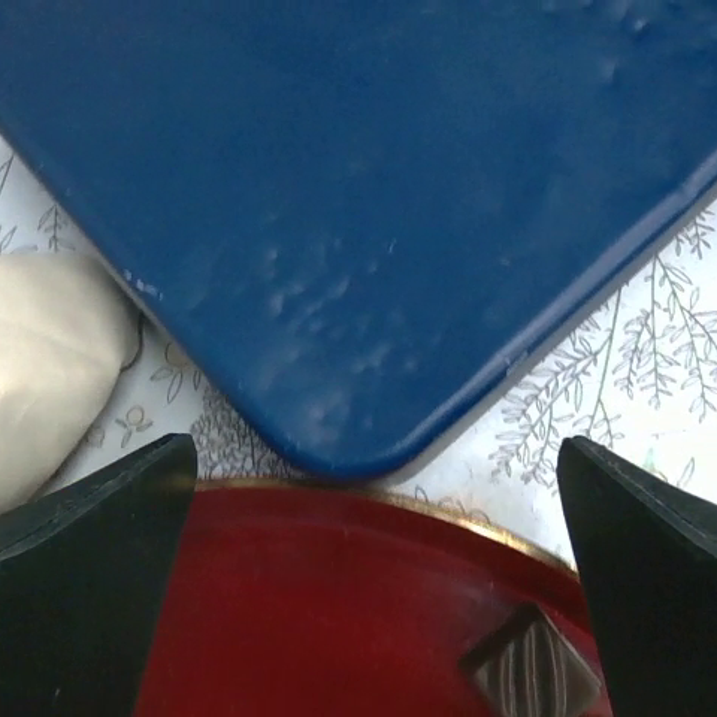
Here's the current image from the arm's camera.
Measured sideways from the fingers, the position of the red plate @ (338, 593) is 0.011 meters left.
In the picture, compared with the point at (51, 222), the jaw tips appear lower.
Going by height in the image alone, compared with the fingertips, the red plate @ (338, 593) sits lower.
